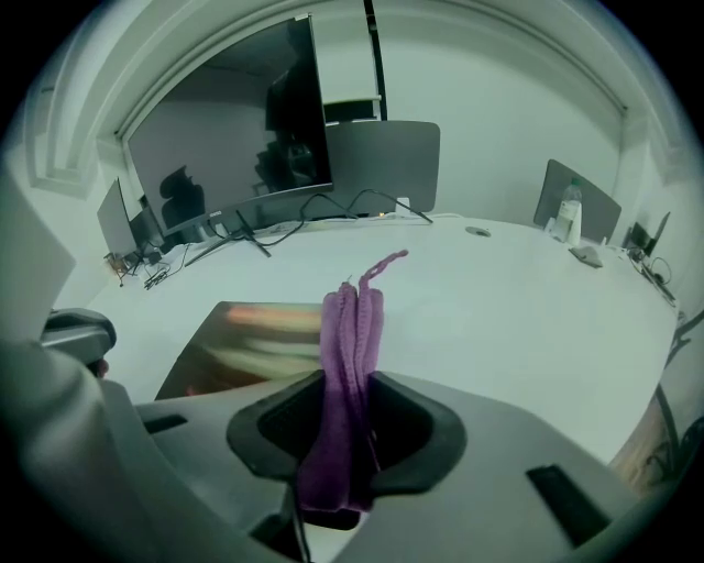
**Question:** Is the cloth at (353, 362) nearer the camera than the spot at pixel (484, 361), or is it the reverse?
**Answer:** The cloth at (353, 362).

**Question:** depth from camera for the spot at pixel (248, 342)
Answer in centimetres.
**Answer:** 16.3cm.

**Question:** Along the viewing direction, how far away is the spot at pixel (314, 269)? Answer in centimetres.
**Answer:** 26.7cm.

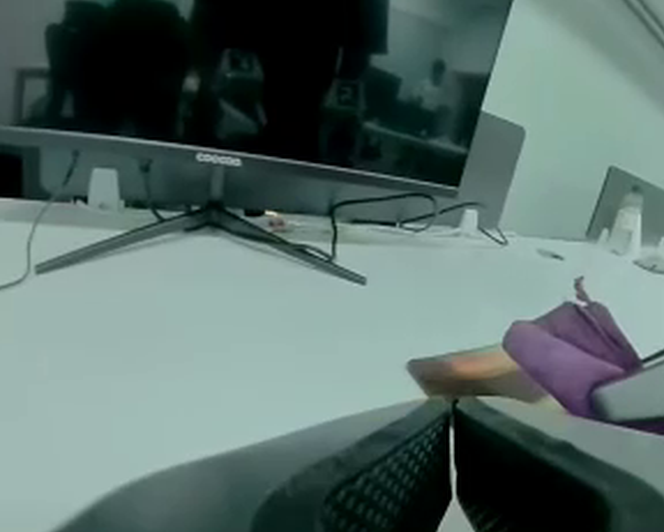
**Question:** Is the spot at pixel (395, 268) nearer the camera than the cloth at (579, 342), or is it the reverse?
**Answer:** The cloth at (579, 342).

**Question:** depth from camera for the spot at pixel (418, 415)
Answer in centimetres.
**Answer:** 9.6cm.

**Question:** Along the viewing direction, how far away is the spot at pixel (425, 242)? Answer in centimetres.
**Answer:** 58.0cm.

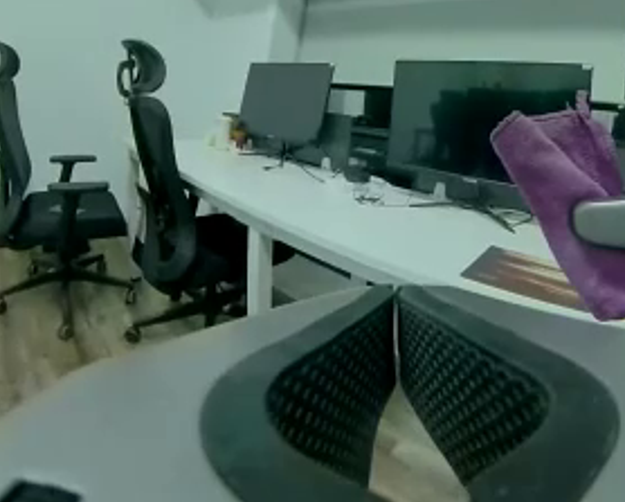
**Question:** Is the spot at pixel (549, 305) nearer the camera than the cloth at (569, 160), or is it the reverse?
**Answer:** The cloth at (569, 160).

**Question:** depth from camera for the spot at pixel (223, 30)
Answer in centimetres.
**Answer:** 194.2cm.

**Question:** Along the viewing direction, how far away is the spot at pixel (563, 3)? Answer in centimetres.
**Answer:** 79.3cm.

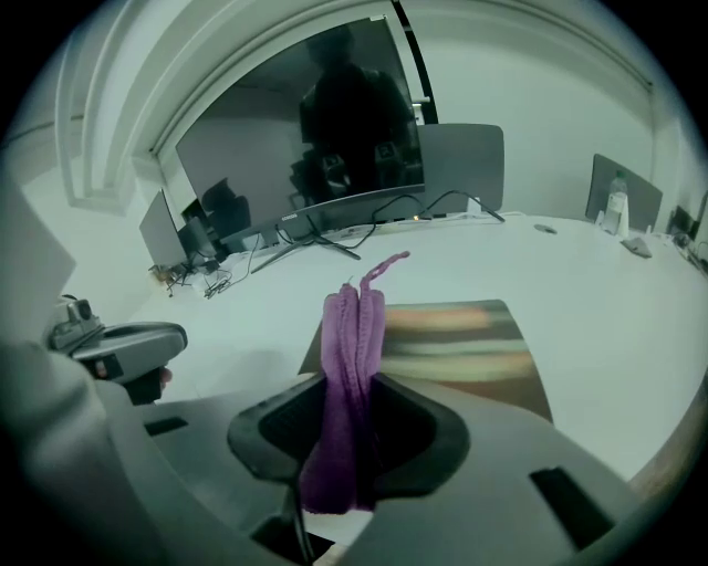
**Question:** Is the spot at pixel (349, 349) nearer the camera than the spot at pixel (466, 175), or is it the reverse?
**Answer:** The spot at pixel (349, 349).

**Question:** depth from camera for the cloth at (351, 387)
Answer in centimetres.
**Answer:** 8.4cm.

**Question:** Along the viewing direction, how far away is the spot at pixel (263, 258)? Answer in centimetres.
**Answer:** 51.6cm.

